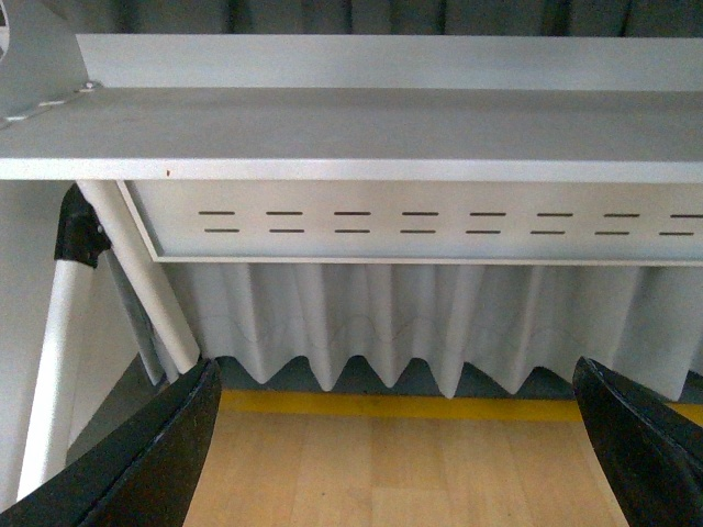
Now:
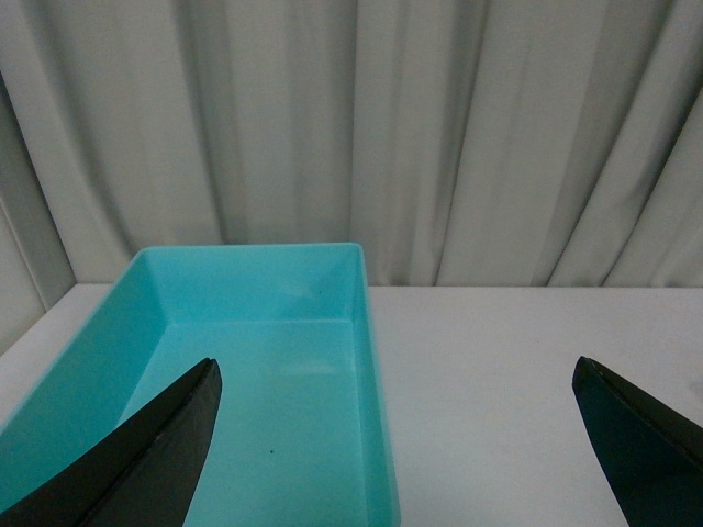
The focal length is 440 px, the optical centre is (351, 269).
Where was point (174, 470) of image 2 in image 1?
on the gripper
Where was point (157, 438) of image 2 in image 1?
on the gripper
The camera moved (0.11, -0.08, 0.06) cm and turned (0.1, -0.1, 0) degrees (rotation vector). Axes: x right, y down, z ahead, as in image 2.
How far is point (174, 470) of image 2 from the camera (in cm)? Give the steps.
Match in image 1: it moves with the camera, so can't triangulate
Estimated depth ≈ 7.9 cm
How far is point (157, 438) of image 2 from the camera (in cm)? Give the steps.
Match in image 1: it moves with the camera, so can't triangulate
Estimated depth ≈ 7.3 cm
